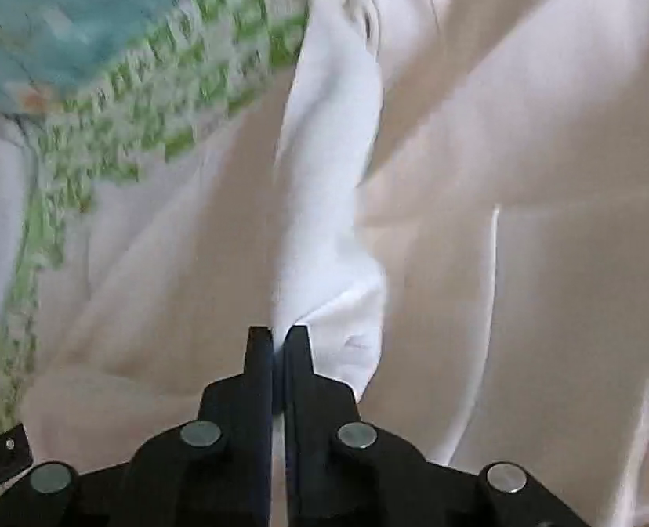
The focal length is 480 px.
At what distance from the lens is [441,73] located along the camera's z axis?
0.670 ft

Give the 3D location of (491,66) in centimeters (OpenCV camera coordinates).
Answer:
(7.0, -7.8, 17.6)

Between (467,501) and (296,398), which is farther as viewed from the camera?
(296,398)

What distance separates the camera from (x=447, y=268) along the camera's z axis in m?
0.176

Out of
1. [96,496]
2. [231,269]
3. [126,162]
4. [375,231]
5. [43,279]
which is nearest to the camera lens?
[96,496]

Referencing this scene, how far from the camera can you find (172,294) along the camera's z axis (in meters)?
0.236

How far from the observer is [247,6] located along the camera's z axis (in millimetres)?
347

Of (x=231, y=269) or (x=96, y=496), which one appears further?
(x=231, y=269)

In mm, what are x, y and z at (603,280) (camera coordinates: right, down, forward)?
(92, 8, 139)

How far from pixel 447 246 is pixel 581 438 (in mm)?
87

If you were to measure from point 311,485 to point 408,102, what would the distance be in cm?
18.0

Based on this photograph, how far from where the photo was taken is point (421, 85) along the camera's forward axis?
21.0 centimetres

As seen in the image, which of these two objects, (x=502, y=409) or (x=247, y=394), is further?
(x=502, y=409)

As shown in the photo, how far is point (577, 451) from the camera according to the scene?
12.2 centimetres

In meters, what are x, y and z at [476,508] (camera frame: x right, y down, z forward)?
(0.026, 0.042, 0.071)

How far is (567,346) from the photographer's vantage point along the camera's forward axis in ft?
0.461

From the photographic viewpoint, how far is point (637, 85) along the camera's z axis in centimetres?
14.1

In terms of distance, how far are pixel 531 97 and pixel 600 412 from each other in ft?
0.383

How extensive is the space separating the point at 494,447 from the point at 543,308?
0.048 meters

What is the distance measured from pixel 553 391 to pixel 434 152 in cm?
10.7

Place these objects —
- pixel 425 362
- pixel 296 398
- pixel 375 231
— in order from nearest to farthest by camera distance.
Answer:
1. pixel 296 398
2. pixel 425 362
3. pixel 375 231

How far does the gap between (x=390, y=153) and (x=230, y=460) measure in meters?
0.158

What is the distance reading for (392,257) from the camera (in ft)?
0.617
